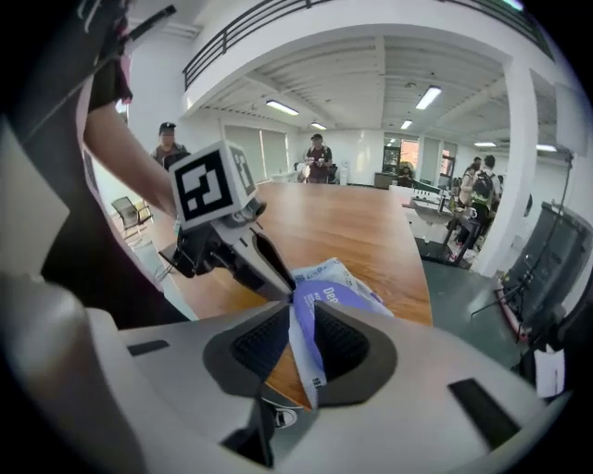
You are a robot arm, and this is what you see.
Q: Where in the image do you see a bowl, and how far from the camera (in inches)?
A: no bowl in view
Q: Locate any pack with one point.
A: [324, 277]
